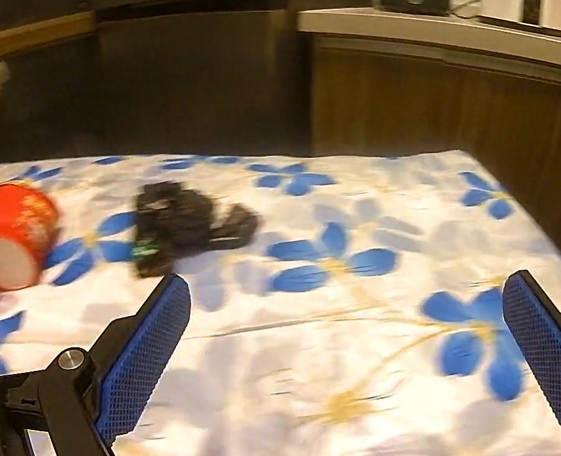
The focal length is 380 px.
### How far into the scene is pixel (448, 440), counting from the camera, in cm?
16.5 cm

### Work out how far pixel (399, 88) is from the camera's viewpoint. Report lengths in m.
0.787 m

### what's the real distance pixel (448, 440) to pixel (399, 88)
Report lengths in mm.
775 mm

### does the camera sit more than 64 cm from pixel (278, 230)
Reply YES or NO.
NO

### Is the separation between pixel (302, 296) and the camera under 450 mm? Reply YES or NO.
YES

